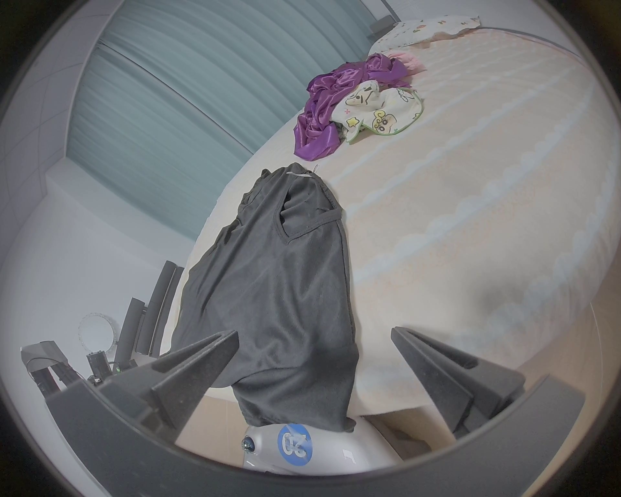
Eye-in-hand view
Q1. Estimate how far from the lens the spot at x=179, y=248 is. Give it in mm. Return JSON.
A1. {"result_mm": 2044}

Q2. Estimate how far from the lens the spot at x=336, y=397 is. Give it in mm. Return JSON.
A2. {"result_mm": 90}

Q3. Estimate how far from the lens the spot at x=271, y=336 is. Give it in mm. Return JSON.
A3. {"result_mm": 149}

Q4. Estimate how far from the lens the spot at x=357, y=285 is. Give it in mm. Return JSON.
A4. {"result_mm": 133}

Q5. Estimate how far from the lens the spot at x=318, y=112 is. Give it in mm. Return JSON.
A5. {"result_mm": 248}

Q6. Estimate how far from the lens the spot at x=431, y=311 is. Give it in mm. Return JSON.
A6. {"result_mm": 88}

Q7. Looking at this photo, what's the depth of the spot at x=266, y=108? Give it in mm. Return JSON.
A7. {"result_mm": 1171}

